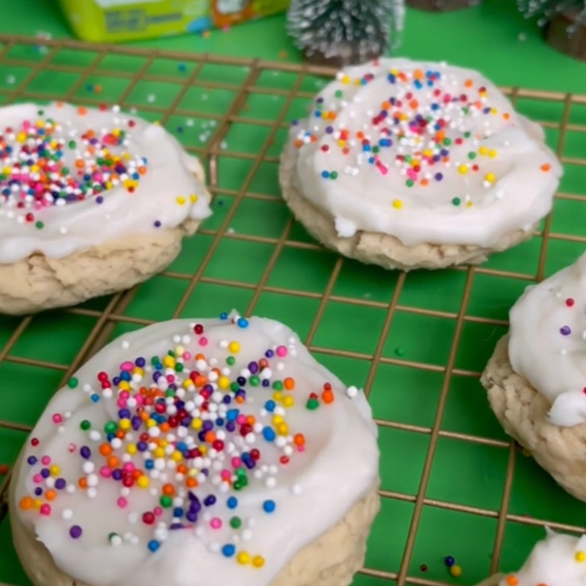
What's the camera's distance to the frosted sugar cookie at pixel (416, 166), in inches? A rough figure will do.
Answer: 12 inches.
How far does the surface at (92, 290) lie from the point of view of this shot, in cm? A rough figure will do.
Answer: About 30 centimetres.
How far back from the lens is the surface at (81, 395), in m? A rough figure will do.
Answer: It's about 0.26 metres away.
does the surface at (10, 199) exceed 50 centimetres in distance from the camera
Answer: No
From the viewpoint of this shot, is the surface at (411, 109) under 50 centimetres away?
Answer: Yes
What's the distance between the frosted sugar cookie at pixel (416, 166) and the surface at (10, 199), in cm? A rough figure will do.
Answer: Roughly 9 centimetres in a straight line.
